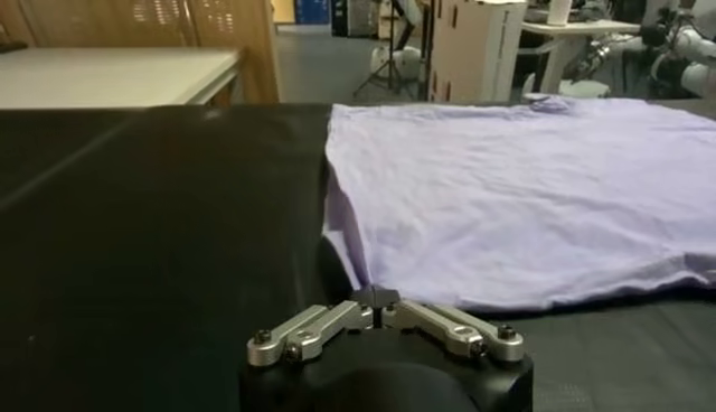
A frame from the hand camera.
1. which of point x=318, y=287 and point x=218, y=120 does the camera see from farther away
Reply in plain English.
I'd go with point x=218, y=120.
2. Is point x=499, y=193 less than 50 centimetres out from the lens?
Yes
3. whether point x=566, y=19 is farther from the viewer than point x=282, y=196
Yes
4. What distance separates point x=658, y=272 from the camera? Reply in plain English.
24.7 centimetres or so.
